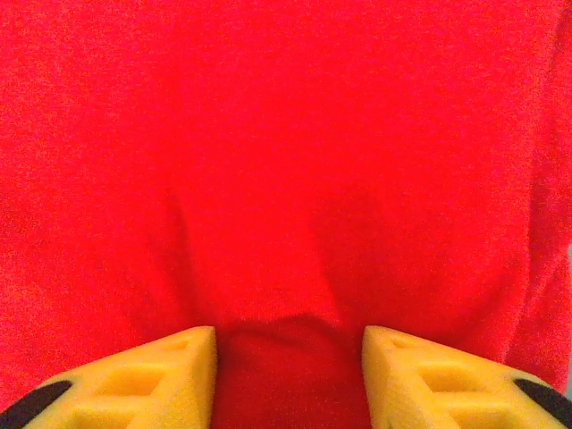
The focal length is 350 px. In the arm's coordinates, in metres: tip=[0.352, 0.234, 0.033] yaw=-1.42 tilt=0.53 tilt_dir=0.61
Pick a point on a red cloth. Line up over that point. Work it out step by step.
Red cloth: at (286, 161)
Spot straight below the gripper: (293, 340)
Gap right in the picture ≈ -0.002 m
Gap up in the picture ≈ 0.049 m
Picture right, in the arm's axes = (cos(yaw), sin(yaw)) = (cos(-1.42), sin(-1.42)) = (0.150, -0.989)
Picture up, in the arm's axes = (-sin(yaw), cos(yaw)) = (0.989, 0.150)
Move = gap right × picture right + gap up × picture up = -0.002 × (0.150, -0.989) + 0.049 × (0.989, 0.150) = (0.048, 0.009) m
New position = tip + move = (0.352, 0.234) + (0.048, 0.009) = (0.400, 0.243) m
Length of the move = √(0.048² + 0.009²) = 0.049 m
Lined up to begin with (within 0.02 m)? 0.049 ≥ 0.02, so no
